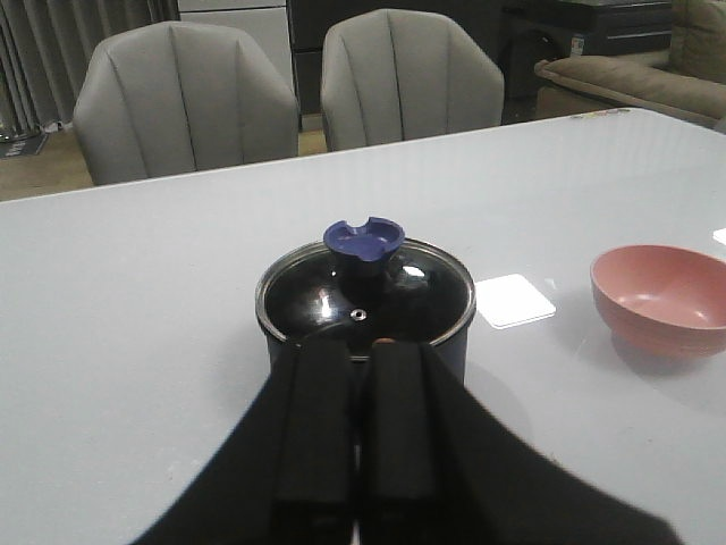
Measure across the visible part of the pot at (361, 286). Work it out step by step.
True span: about 17.0 cm
Opposite edges: (260, 282), (474, 304)
Span in pixels = sqrt((474 - 260)^2 + (304 - 282)^2) = 215 px
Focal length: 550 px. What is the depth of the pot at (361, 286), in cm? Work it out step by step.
Distance = focal length * true span / span in pixels = 550 * 17.0 / 215 = 43.5 cm
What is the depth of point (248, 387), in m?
0.471
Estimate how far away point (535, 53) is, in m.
2.221
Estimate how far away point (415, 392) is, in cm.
9.8
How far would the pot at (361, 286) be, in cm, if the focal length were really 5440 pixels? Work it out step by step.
Distance = focal length * true span / span in pixels = 5440 * 17.0 / 215 = 430.1 cm
